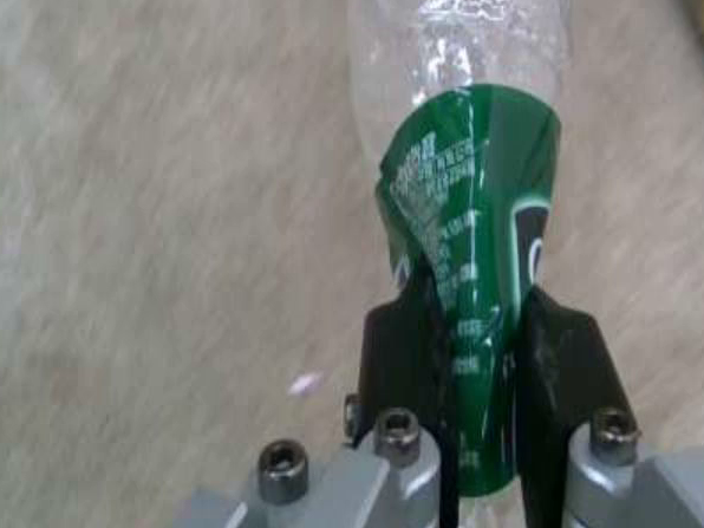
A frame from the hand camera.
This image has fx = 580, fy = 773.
> camera to the spot at pixel (177, 134) distance pls
242 mm.
> The spot at pixel (528, 429) or the spot at pixel (137, 489), which one's closer?
The spot at pixel (528, 429).
> The spot at pixel (401, 461) vs the spot at pixel (506, 411): is the first one farther from the camera?
No.
> For the spot at pixel (532, 471) and the spot at pixel (362, 517), whose distance to the camera is larger?
The spot at pixel (532, 471).
